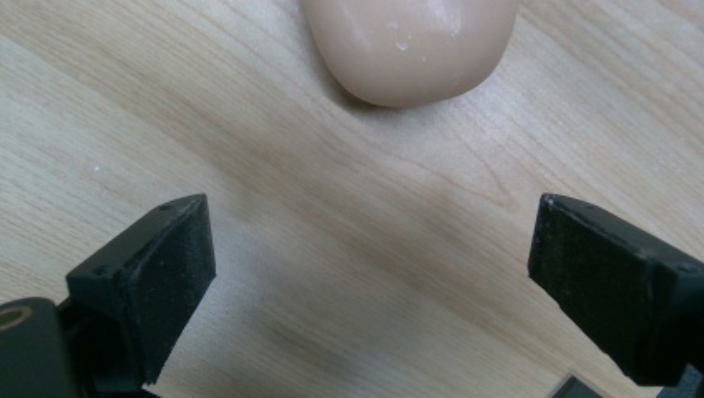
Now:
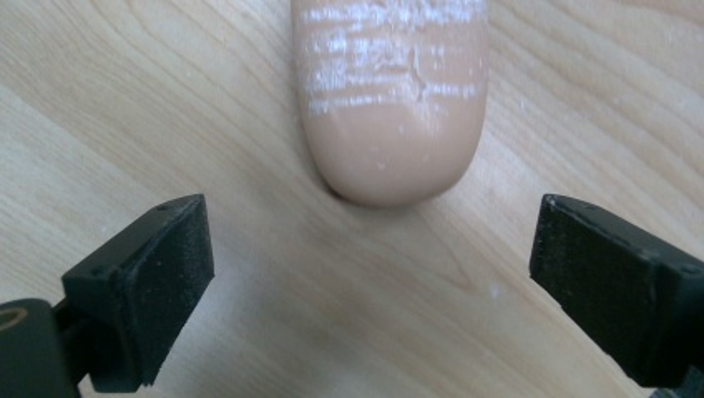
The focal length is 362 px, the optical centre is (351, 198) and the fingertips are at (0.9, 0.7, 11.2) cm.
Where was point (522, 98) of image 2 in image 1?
out of view
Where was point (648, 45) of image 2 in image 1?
out of view
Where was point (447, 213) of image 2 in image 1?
[479, 117]
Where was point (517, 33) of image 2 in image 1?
out of view
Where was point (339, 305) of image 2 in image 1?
[366, 235]
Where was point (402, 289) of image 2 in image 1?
[436, 212]
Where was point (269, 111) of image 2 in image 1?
[269, 16]
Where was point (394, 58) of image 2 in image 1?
out of view
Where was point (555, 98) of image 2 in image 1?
out of view
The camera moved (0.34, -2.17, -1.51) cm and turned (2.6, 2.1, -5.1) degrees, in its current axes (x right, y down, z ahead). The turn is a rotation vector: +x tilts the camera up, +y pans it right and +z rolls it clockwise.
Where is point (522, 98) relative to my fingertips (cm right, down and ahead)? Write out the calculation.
In image 1: out of view, so can't triangulate
Depth ≈ 12.8 cm
Right of the camera = (x − centre x) × depth ÷ focal length = (522 − 351) × 12.8 ÷ 362 = 6.0 cm
Down from the camera = (y − centre y) × depth ÷ focal length = (98 − 198) × 12.8 ÷ 362 = -3.5 cm
From the fingertips = (right, down, depth) − fingertips = (6.0, -3.5, 12.8) − (0.9, 0.7, 11.2) = (5.1, -4.2, 1.6) cm
Between the fingers? no
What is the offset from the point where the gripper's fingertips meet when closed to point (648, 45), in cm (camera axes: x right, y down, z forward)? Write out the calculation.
In image 1: out of view, so can't triangulate
Depth ≈ 13.0 cm
Right of the camera ≈ 10.8 cm
Down from the camera ≈ -5.6 cm
From the fingertips = (right, down, depth) − fingertips = (10.8, -5.6, 13.0) − (0.9, 0.7, 11.2) = (9.9, -6.3, 1.8) cm
Between the fingers? no
